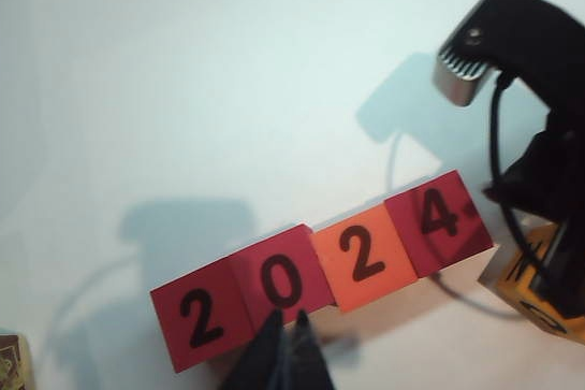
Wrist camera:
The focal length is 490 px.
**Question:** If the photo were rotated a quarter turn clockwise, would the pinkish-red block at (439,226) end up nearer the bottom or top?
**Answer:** Bottom.

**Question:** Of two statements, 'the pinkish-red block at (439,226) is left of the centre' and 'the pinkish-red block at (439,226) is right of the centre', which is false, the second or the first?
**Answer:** The first.

